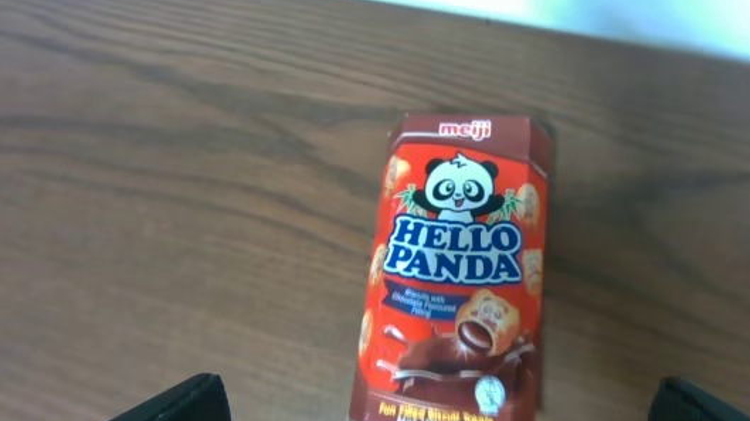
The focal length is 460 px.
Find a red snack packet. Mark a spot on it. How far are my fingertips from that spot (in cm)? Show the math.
Where the fingertips would meet: at (429, 401), depth ~ 9.5 cm
Red snack packet: at (448, 372), depth ~ 18.2 cm
Forward = object depth - fingertip depth = 18.2 - 9.5 = 8.7 cm
Right of the fingertips ~ 0.7 cm
Down from the fingertips ~ 1.9 cm
Total distance = sqrt(forward**2 + right**2 + down**2) = sqrt(8.7**2 + 0.7**2 + 1.9**2) = 8.9 cm
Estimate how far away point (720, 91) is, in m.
0.25
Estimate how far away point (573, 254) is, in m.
0.23
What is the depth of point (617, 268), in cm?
22.8
